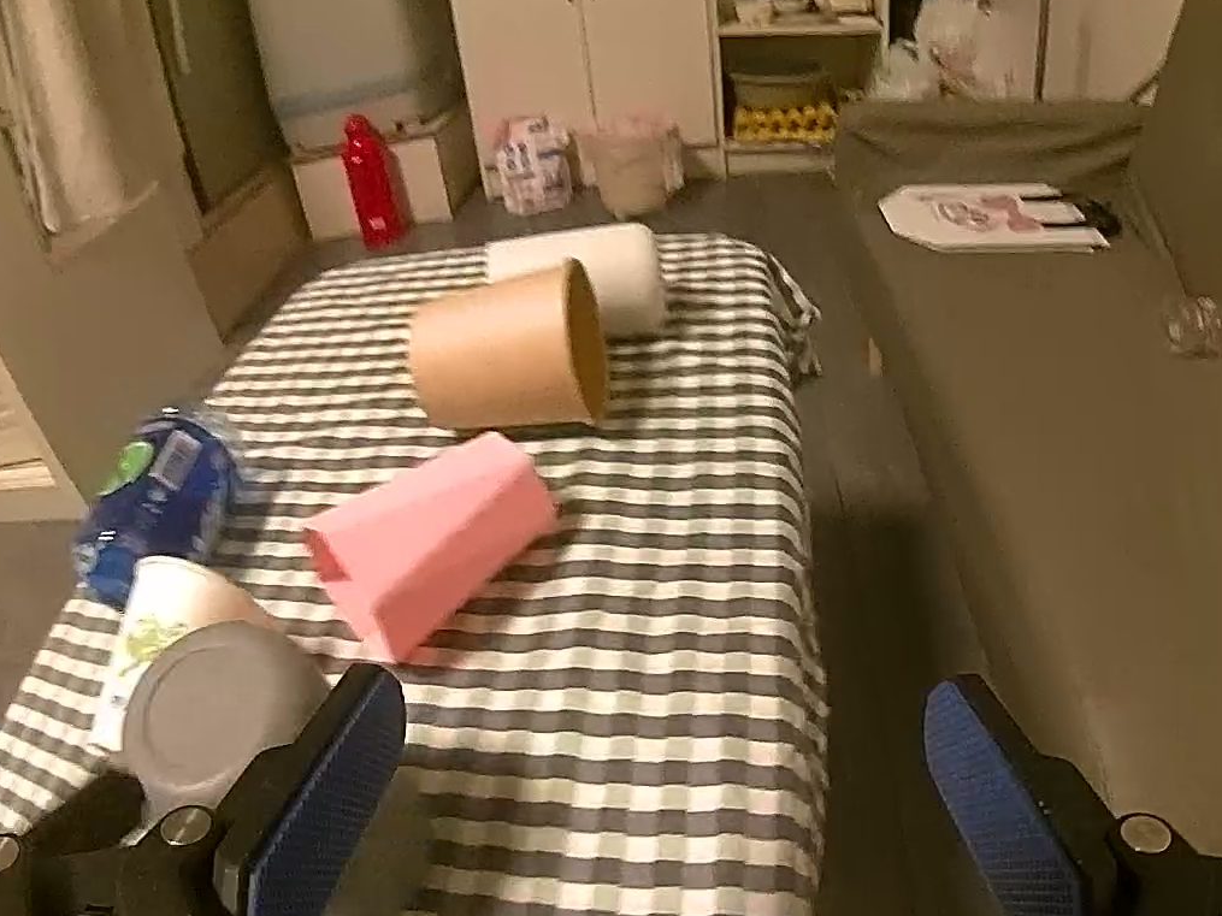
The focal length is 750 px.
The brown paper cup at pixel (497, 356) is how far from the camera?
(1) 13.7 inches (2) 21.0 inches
1
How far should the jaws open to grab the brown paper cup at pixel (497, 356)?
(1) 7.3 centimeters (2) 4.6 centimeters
1
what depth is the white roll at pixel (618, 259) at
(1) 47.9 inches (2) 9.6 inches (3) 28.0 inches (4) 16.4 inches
4
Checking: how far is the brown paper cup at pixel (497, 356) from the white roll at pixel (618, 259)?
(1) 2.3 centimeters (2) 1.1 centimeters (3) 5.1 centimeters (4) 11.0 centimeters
4
